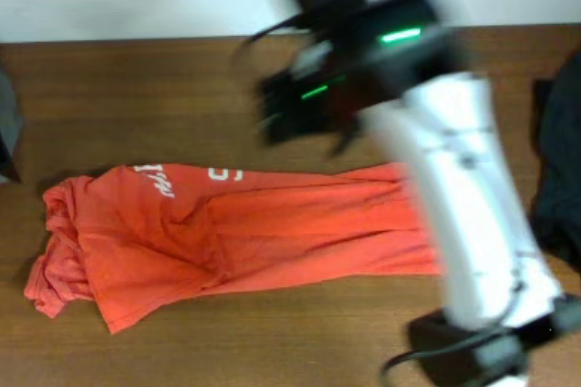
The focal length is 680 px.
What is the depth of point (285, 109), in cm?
63.0
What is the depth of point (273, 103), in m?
0.65
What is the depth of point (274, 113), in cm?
65.0
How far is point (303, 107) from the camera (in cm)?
63.1
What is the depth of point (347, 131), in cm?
63.4
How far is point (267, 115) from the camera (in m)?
0.65
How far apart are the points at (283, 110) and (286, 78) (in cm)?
3.1
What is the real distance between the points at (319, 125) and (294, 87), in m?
0.04
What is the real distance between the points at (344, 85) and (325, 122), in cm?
13.8
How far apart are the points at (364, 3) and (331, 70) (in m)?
0.07
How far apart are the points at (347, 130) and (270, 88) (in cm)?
8.4
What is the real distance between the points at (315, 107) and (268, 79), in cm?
7.4
